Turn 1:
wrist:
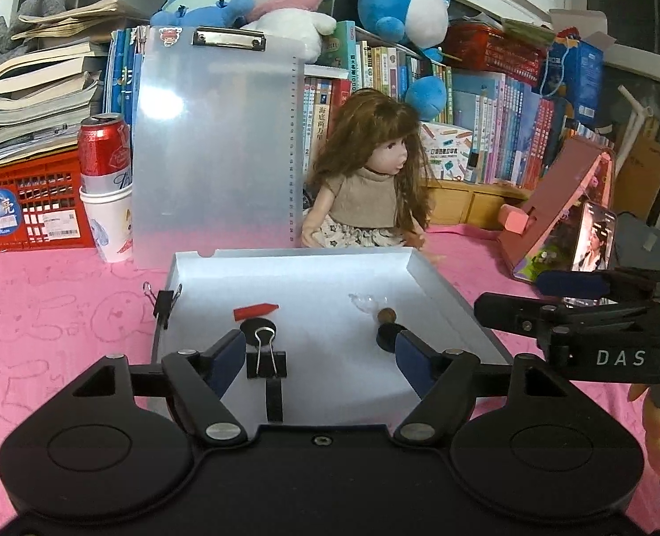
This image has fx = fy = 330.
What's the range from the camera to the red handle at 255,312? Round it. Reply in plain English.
Looks like 31 centimetres.
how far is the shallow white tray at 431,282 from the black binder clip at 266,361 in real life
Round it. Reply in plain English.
It comes to 22 centimetres.
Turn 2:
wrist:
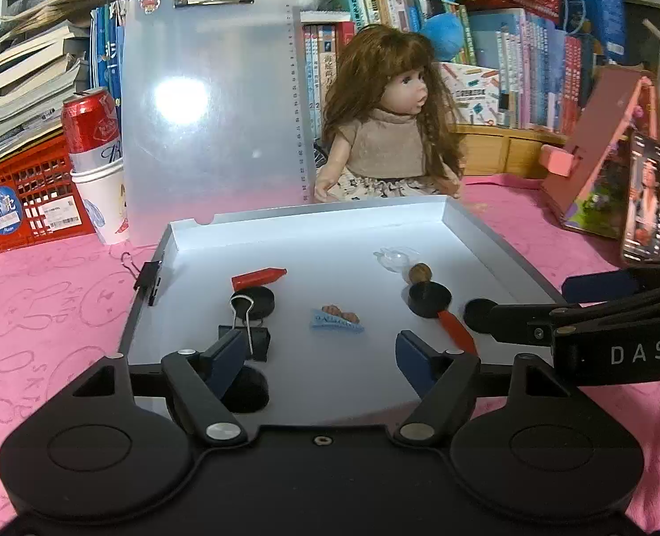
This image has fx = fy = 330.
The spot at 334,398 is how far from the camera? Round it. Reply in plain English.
Around 19 centimetres.
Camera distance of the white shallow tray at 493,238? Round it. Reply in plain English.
I'd estimate 28 centimetres.
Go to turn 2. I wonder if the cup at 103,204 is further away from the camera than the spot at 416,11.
no
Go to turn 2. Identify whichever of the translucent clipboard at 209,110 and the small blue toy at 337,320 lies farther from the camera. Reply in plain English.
The translucent clipboard.
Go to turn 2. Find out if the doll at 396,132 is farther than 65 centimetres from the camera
no
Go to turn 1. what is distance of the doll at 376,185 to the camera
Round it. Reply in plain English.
It's roughly 43 centimetres from the lens.
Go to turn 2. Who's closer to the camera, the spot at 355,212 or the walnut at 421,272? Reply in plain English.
The walnut at 421,272 is in front.
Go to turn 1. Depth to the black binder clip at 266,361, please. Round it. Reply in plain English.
About 26 centimetres.
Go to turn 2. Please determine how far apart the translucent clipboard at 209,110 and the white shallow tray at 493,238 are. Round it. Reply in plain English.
I'd say 33 centimetres.
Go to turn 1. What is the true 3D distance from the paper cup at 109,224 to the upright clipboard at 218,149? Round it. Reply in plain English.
~17 centimetres
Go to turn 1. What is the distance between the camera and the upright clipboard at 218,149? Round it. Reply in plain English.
Approximately 38 centimetres.
